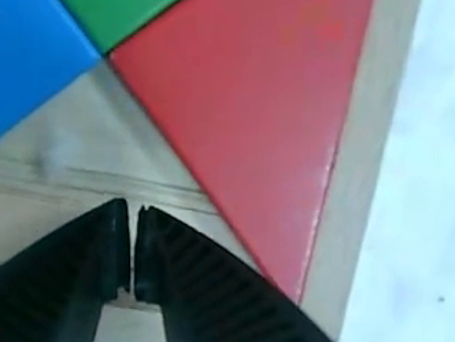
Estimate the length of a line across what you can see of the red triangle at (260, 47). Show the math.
Real size ≈ 4.6 cm
Endpoints: (155, 21), (355, 71)
Apparent size = √((355 - 155)² + (71 - 21)²) = 206 px
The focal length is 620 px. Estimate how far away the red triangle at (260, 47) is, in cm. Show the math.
Distance from the camera = focal length · real size / apparent size = 620 · 4.6 / 206 = 13.8 cm
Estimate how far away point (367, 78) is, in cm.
13.8
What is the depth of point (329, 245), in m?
0.147
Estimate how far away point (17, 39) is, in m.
0.131
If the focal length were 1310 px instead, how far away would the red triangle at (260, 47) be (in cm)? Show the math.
Distance from the camera = focal length · real size / apparent size = 1310 · 4.6 / 206 = 29.3 cm
